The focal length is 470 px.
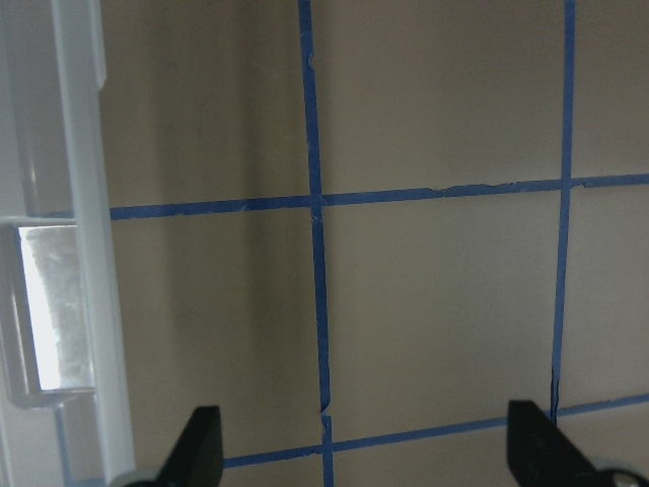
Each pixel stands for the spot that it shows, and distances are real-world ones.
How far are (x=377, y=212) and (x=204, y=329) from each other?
7.23 inches

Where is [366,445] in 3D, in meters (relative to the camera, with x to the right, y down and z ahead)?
(0.039, 0.199, 0.464)

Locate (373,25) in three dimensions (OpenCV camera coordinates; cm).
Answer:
(3.9, -17.8, 38.6)

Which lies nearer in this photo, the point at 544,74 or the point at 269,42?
the point at 269,42

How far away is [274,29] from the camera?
1.228ft

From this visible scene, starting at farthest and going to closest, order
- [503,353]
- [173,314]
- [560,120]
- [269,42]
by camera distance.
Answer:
1. [503,353]
2. [560,120]
3. [173,314]
4. [269,42]

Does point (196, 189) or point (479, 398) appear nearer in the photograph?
point (196, 189)

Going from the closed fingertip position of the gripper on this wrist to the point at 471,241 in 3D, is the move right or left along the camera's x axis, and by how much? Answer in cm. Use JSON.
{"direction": "right", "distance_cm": 12.3}

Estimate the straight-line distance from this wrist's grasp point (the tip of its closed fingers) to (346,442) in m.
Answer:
0.329

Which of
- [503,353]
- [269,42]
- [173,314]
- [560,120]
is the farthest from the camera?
[503,353]

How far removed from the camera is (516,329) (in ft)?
1.531

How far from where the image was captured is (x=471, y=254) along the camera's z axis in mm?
442

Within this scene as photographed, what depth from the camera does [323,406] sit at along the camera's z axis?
44.7 cm

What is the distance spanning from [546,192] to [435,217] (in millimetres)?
111

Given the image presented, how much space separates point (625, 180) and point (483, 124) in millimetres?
161

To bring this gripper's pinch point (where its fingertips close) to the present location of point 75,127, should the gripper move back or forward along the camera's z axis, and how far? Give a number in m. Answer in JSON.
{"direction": "forward", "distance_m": 0.025}

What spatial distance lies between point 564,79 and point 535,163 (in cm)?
7.8

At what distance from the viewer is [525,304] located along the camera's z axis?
0.463m

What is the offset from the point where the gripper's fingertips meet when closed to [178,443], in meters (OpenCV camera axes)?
(-0.050, -0.006, -0.039)

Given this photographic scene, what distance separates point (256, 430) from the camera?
44.0cm

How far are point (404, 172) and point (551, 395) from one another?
0.937 ft

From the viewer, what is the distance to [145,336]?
405mm

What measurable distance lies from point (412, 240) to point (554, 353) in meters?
0.199

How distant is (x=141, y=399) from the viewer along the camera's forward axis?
0.415 meters

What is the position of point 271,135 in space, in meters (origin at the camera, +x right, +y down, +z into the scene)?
(-0.046, -0.089, 0.390)

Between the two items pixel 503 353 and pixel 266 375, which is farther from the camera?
pixel 503 353

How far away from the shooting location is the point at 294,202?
404 mm
